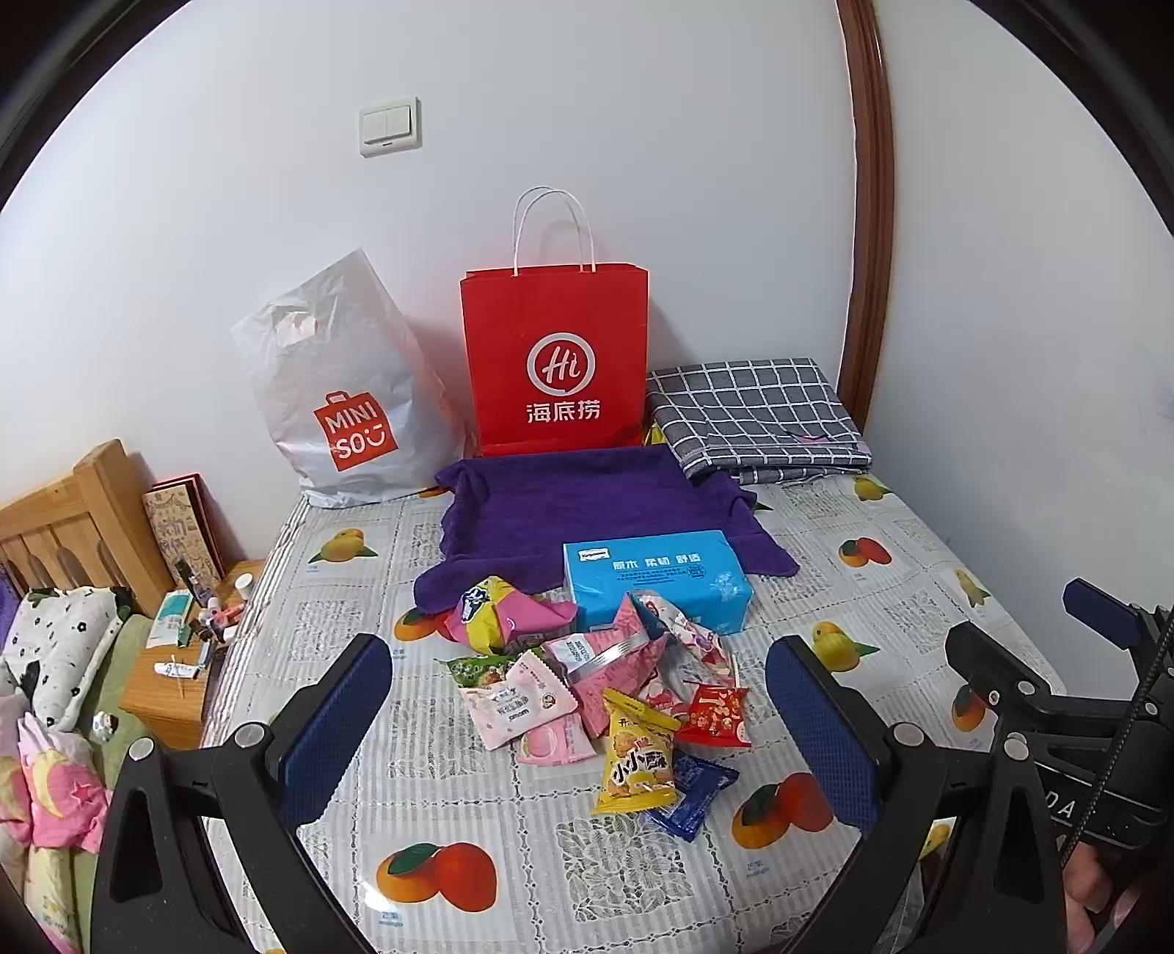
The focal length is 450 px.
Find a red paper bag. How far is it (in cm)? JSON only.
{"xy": [556, 339], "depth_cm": 51.7}
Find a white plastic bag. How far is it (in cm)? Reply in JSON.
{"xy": [352, 402], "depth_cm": 47.8}
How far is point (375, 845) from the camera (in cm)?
22.5
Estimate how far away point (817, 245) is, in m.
0.611
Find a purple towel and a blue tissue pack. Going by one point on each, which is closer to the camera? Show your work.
Purple towel: pixel (511, 518), depth ≈ 53.4 cm
Blue tissue pack: pixel (695, 571), depth ≈ 37.6 cm
Compare the depths: 37.6 < 53.4
Answer: blue tissue pack
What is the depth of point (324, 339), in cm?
40.2
